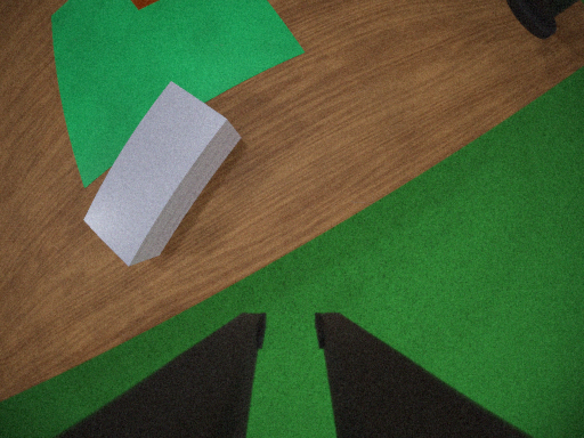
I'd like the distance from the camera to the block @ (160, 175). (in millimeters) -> 177mm
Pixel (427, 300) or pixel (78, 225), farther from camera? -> pixel (427, 300)
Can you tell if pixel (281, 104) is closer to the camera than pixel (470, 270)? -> yep
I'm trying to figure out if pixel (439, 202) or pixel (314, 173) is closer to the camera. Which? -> pixel (314, 173)
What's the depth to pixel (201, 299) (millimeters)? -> 235mm
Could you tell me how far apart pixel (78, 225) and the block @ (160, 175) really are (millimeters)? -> 150mm
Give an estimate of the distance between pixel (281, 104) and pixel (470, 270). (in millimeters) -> 1156mm
